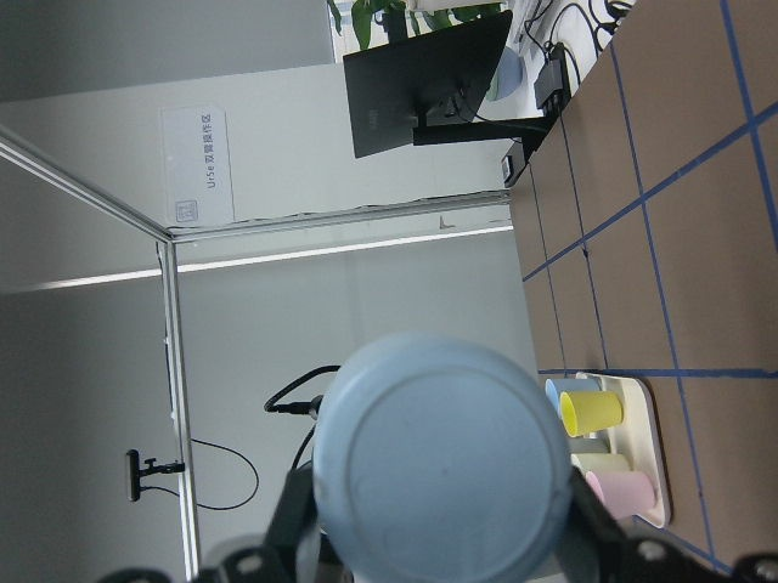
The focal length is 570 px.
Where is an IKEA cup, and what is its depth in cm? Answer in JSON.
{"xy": [590, 412], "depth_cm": 92.7}
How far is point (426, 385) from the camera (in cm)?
12.1
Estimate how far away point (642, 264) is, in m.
0.799
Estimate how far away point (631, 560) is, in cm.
10.6
